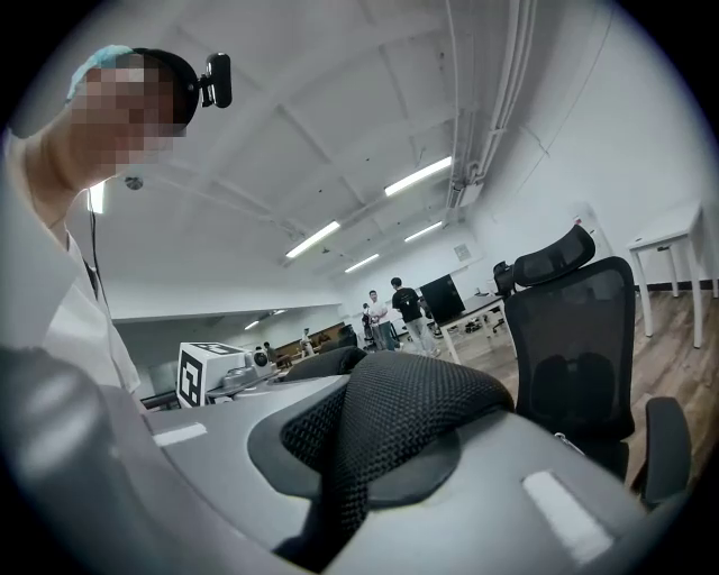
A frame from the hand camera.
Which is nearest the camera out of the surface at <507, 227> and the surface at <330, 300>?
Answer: the surface at <507, 227>
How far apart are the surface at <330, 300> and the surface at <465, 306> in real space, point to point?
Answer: 423 cm
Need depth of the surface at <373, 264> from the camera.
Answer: 559 cm
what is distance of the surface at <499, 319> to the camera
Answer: 272 cm
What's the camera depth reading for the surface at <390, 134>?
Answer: 224 cm
